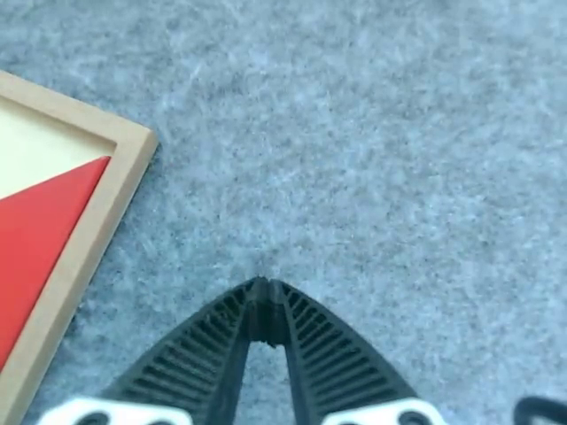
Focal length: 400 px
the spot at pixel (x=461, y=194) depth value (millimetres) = 138
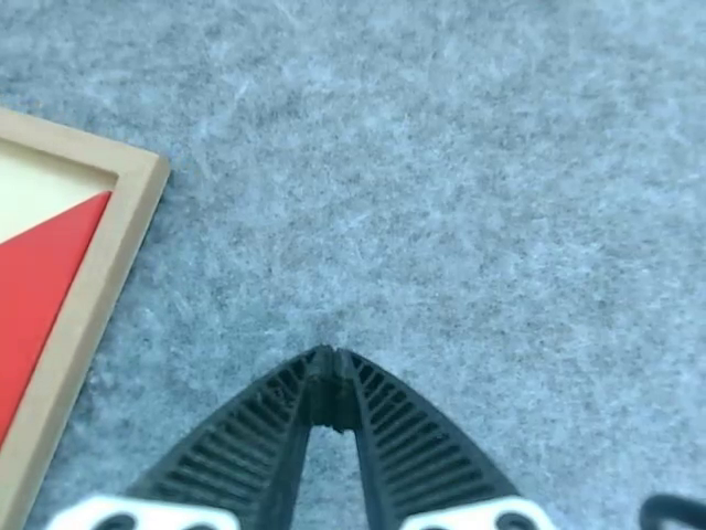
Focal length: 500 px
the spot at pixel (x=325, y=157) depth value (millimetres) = 151
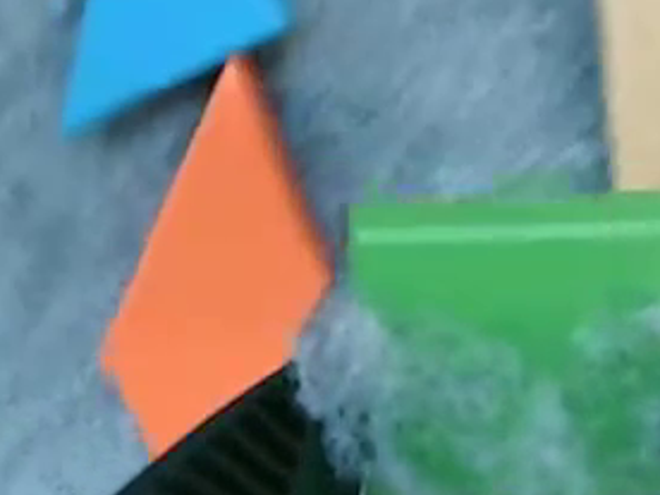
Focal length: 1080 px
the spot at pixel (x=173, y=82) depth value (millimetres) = 142
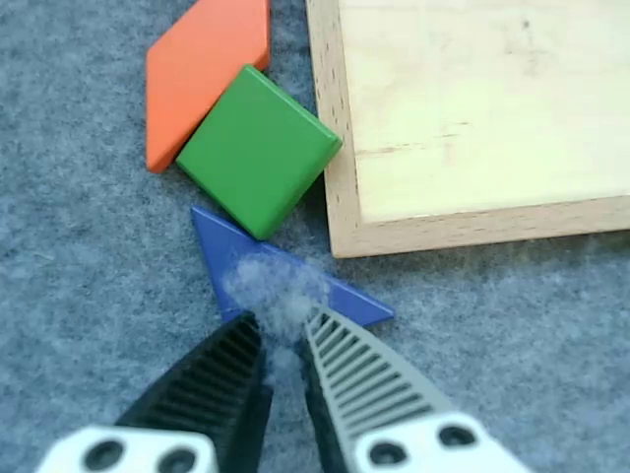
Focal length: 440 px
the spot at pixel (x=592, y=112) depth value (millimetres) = 129
